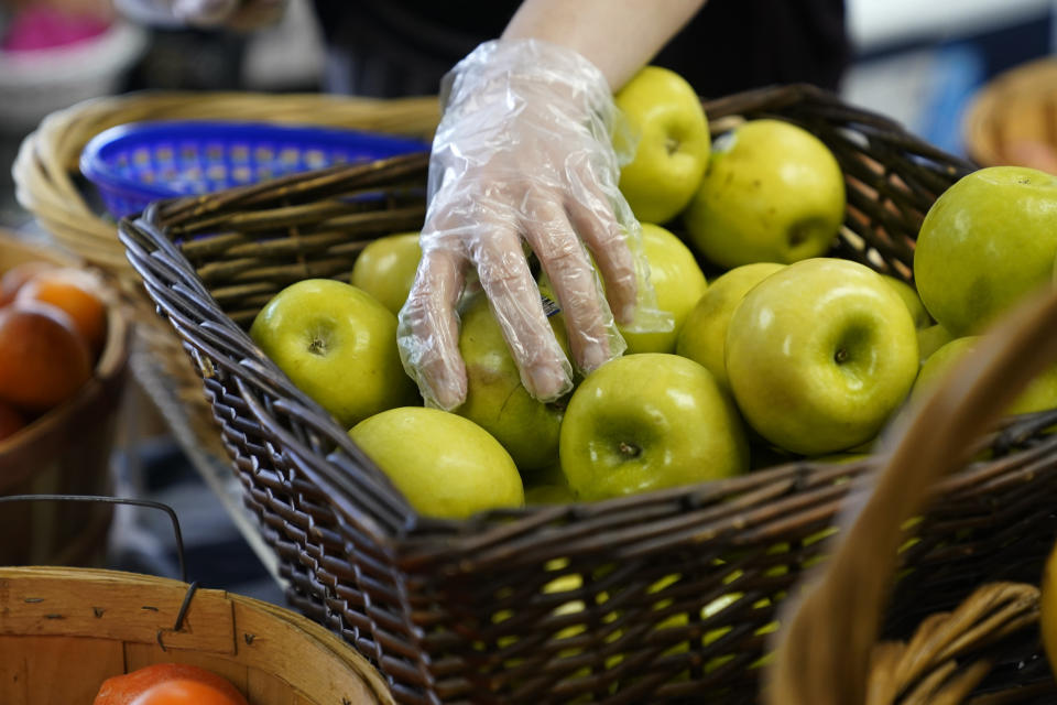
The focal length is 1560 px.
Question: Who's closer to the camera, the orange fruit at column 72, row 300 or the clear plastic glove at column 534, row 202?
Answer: the clear plastic glove

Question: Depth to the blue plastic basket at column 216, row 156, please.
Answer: 1.059 metres

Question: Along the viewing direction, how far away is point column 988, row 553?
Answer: 0.641 metres

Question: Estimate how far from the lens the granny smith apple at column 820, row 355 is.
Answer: 0.649 metres

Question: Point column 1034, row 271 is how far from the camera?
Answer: 0.679 metres

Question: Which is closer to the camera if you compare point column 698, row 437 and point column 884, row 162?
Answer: point column 698, row 437

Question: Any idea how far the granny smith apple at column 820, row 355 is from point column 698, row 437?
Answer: 0.061 metres

